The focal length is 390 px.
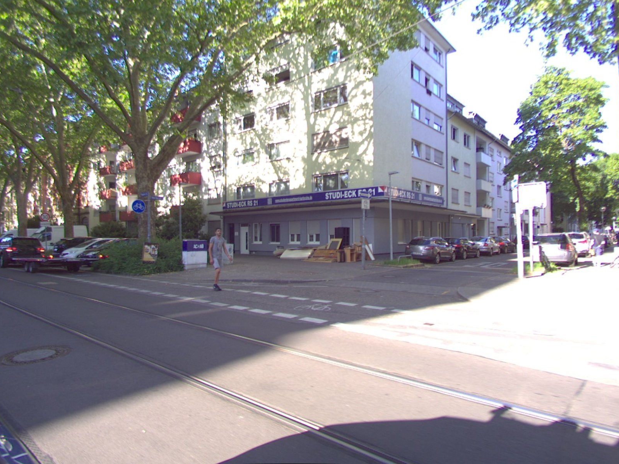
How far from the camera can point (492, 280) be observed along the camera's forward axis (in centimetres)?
1301

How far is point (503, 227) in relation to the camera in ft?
150

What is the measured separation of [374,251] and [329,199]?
4128 millimetres

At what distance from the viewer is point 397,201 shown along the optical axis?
22107mm

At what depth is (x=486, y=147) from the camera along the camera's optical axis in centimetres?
4327

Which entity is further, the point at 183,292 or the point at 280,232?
the point at 280,232

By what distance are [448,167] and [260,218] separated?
17.1 meters

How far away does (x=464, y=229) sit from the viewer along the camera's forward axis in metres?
36.4

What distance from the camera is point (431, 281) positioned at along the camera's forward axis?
13.0m

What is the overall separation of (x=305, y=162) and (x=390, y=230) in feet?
24.5

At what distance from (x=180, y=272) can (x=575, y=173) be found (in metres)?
31.9

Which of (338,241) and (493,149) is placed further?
(493,149)

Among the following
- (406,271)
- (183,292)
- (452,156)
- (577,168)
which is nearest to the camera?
(183,292)

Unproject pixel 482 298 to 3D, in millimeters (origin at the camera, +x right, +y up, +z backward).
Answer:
(4060, -1516, -9246)

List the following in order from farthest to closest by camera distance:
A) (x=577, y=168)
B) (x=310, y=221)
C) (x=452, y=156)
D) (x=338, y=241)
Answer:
(x=452, y=156), (x=577, y=168), (x=310, y=221), (x=338, y=241)

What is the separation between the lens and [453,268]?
63.4ft

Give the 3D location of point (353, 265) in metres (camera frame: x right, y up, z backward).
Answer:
(2.18, -1.65, -19.43)

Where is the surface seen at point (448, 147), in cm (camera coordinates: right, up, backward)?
(1214, 715, -3419)

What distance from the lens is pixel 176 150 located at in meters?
20.8

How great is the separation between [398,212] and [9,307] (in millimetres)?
21706

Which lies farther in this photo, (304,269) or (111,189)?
(111,189)

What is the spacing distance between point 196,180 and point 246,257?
10859 millimetres

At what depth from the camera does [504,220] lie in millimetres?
48822
